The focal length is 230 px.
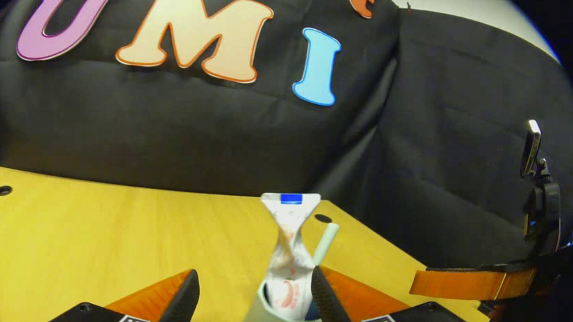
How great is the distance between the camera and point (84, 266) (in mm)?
164

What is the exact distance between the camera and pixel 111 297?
0.475 feet

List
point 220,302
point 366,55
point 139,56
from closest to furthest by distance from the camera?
point 220,302, point 139,56, point 366,55

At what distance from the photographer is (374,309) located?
0.080 m

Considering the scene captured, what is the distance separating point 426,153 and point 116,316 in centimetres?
84.8

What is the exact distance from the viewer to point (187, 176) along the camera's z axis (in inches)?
20.24

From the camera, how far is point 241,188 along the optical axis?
60.7 cm

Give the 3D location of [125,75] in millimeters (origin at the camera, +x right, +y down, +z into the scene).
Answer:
(-337, -221, 356)

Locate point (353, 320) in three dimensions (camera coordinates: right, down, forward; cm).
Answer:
(3.4, 8.0, 7.2)

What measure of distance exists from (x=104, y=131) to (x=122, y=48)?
21.7 cm

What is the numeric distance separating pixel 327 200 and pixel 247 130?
1.373ft

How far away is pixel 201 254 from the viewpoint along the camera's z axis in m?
0.306

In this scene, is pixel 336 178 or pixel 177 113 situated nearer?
pixel 177 113

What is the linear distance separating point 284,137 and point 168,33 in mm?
437

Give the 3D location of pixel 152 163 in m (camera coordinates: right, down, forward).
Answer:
(-0.314, 0.002, 0.454)

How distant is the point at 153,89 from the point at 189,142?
16.9cm

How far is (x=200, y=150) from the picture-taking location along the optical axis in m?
0.511

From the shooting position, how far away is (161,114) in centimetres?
43.3

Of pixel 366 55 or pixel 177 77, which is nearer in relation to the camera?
pixel 177 77

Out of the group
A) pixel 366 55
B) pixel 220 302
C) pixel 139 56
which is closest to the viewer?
pixel 220 302

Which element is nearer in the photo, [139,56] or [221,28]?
[139,56]

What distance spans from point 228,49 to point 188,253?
1.682ft

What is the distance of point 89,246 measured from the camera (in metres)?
0.202
